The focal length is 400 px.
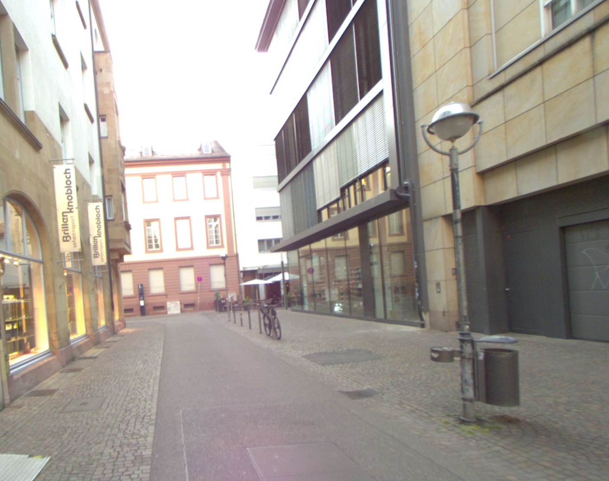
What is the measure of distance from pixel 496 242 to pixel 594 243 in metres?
1.96

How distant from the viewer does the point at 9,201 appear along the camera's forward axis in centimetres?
627

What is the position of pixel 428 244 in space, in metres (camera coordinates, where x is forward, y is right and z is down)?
(12.26, 3.23, 0.19)

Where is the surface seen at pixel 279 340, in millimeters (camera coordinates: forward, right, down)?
(12012, -835, 3072)

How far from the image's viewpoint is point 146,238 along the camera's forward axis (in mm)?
32820

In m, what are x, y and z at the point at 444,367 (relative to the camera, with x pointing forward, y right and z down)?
(4.53, 1.42, 1.38)

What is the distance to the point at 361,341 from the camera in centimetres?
1153

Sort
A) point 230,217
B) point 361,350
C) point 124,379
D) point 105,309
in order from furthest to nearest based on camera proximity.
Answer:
point 230,217 → point 105,309 → point 361,350 → point 124,379

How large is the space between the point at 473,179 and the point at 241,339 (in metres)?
8.18

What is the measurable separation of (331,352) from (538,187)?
5.40 m

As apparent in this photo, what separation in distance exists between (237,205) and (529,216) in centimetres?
2797

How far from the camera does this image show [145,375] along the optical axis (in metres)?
7.56

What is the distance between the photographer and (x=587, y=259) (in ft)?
30.1

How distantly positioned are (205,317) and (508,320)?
1893 cm

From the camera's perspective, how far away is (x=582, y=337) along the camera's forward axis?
9.17 m

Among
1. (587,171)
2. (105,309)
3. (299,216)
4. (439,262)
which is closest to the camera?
(587,171)

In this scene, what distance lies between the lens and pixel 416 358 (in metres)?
9.11

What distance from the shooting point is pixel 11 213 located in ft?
23.8

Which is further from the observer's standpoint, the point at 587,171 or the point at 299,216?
the point at 299,216

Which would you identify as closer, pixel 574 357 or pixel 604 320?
pixel 574 357

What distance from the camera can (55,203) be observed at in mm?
8710

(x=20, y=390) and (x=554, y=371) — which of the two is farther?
(x=554, y=371)

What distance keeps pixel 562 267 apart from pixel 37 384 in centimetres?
1074
